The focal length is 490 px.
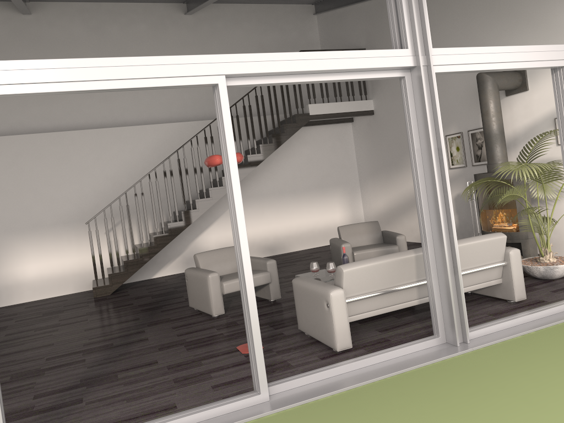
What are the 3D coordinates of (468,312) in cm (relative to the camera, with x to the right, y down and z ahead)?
(179, 115, 469)

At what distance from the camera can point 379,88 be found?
10.0m

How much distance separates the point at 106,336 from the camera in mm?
5620

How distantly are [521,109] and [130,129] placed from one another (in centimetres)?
685

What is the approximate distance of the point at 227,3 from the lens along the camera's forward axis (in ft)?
37.2

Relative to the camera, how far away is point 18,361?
16.7 ft

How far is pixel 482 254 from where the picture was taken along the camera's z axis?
182 inches

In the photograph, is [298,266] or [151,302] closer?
[151,302]

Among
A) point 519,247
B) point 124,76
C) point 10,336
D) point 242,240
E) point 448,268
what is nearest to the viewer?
point 124,76

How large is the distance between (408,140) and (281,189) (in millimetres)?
6755

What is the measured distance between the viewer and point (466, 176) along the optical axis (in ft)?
26.4

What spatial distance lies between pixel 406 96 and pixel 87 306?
601 cm

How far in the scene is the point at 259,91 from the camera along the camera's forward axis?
11548mm

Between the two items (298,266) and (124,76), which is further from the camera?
(298,266)

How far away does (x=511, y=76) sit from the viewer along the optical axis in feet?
22.0

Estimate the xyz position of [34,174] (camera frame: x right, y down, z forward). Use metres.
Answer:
(-4.50, -0.33, 8.87)

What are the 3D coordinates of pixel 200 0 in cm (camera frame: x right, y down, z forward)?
(-165, -387, 983)

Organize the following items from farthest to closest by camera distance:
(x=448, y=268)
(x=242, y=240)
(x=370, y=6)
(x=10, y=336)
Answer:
1. (x=370, y=6)
2. (x=10, y=336)
3. (x=448, y=268)
4. (x=242, y=240)

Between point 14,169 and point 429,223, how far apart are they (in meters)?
7.74

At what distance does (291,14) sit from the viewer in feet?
39.1

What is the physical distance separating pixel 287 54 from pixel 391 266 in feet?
6.65

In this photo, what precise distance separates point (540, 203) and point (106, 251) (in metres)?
7.42

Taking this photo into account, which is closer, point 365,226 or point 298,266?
point 365,226
